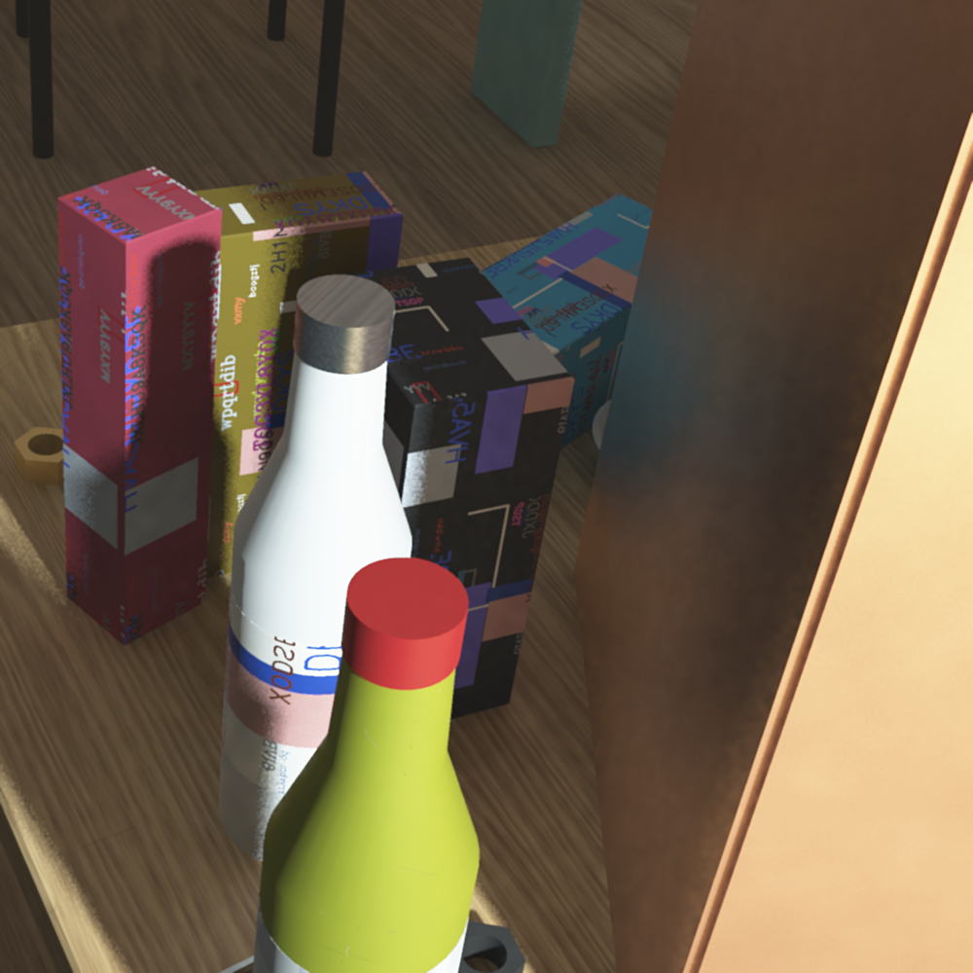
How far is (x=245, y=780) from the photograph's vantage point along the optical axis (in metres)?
0.613

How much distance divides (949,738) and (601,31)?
2544 mm

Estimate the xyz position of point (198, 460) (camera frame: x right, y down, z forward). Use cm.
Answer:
(-11.6, -1.0, 68.5)

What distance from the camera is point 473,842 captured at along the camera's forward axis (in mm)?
467

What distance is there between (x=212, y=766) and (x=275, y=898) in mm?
215

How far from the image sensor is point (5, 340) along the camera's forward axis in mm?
874

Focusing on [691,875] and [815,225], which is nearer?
[815,225]

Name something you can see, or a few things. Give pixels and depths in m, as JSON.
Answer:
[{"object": "nut", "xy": [40, 455], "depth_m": 0.782}, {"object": "bottle", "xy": [378, 796], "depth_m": 0.434}]

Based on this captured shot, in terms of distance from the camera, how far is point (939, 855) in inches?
18.98

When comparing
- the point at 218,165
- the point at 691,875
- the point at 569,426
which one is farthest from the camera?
the point at 218,165

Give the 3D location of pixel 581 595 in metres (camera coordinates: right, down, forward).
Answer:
(0.043, 0.049, 0.763)

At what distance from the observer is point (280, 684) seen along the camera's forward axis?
576mm

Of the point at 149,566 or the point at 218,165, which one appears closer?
the point at 149,566

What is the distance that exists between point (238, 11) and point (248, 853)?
7.525 feet

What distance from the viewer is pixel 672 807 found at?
1.806ft

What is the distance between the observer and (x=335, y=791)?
43.8cm

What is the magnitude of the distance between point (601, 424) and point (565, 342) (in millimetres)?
55

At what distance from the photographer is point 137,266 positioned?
0.602 metres
